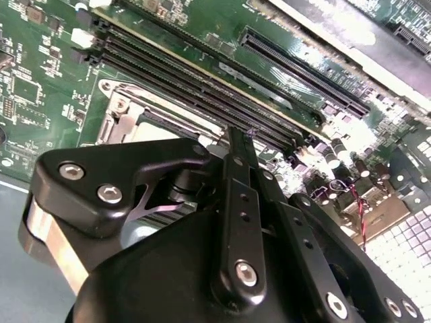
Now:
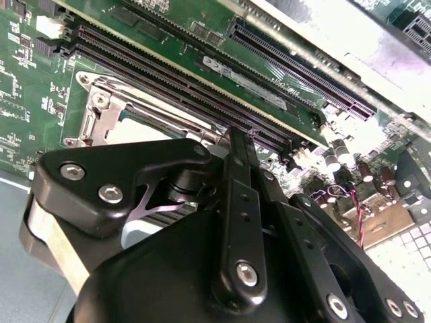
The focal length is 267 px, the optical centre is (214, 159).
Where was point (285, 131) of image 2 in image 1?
[289, 131]
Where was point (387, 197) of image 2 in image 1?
[383, 191]
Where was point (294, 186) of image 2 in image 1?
[297, 185]
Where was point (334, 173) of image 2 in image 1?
[333, 170]
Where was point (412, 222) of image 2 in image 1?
[408, 211]
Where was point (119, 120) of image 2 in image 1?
[136, 124]
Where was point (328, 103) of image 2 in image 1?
[327, 105]
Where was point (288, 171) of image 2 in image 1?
[293, 168]
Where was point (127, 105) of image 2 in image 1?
[145, 110]
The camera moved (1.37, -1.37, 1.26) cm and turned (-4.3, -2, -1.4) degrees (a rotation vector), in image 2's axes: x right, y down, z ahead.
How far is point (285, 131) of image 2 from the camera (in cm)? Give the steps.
Same point in image 1: (289, 131)
Lens distortion: small
Without the rotation = (289, 131) rotated by (4.3, 2, 1.4) degrees = (301, 112)
Disparity in y = 112 − 131 = -19 px
Pixels from centre = 112 − 159 = -47 px
Depth = (focal length × move down − pixels from centre × move ahead) ÷ disparity = (267 × (-1.37) − (-47) × 1.26) ÷ (-19) = (-365.79 − (-59.22)) ÷ (-19) = -306.57 ÷ (-19) = 16.1 cm
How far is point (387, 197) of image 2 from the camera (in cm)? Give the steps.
Same point in image 1: (383, 191)
Lens distortion: small
Without the rotation = (383, 191) rotated by (4.3, 2, 1.4) degrees = (395, 176)
Disparity in y = 176 − 197 = -21 px
Pixels from centre = 176 − 159 = 17 px
Depth = (focal length × move down − pixels from centre × move ahead) ÷ disparity = (267 × (-1.37) − 17 × 1.26) ÷ (-21) = (-365.79 − 21.42) ÷ (-21) = -387.21 ÷ (-21) = 18.4 cm
